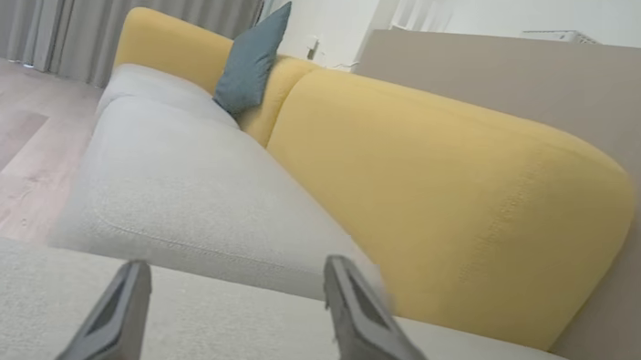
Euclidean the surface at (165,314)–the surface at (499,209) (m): 0.6
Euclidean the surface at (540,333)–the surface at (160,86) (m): 1.7
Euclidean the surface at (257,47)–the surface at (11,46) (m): 2.3
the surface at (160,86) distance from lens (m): 1.9
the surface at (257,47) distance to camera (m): 2.0
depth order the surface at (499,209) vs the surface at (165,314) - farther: surface at (499,209)
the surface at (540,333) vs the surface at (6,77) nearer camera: surface at (540,333)
